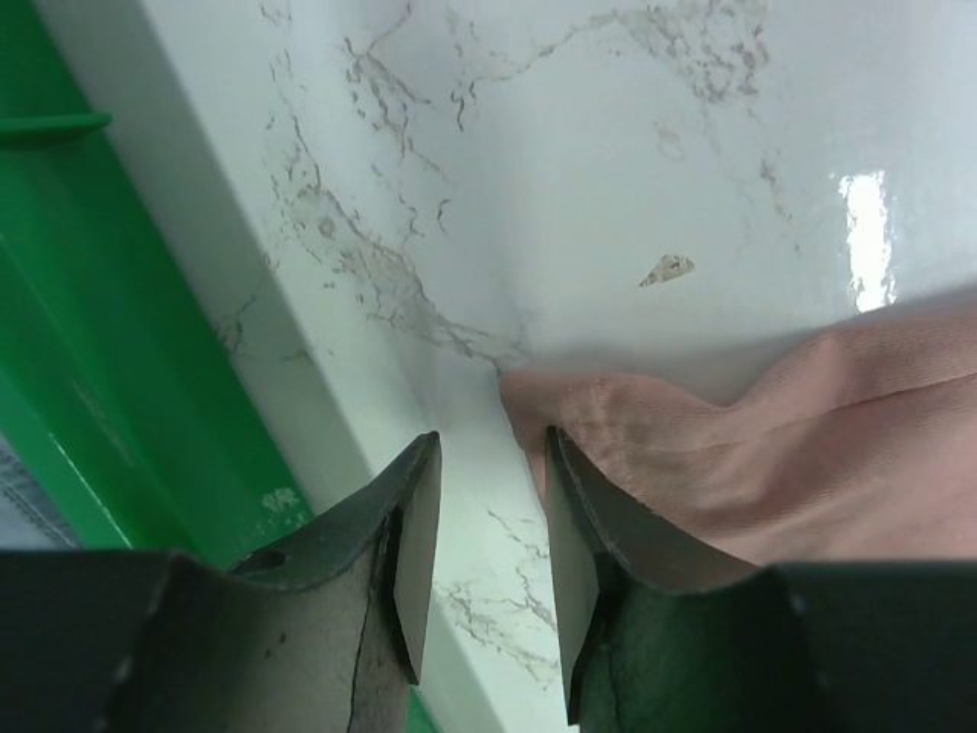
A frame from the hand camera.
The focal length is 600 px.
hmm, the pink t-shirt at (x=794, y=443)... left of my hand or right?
Right.
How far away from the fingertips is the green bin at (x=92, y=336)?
8.8 centimeters.
